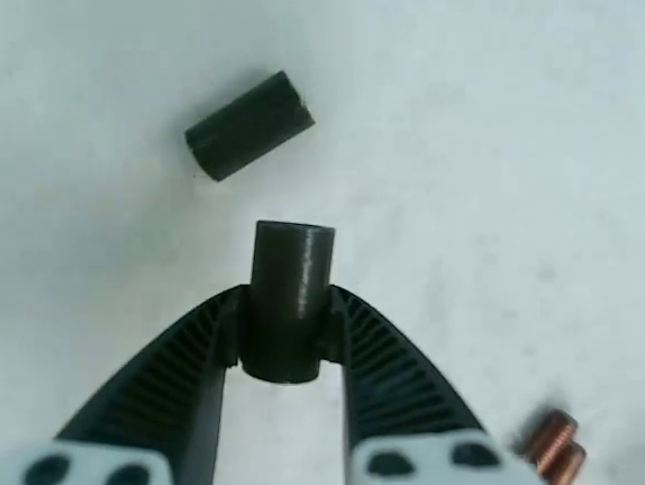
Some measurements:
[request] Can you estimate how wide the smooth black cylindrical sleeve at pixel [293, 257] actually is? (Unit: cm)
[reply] 1.9 centimeters
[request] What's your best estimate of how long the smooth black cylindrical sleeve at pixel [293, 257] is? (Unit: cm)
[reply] 3.8 centimeters
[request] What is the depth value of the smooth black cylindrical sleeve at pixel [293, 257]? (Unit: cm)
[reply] 11.6 centimeters
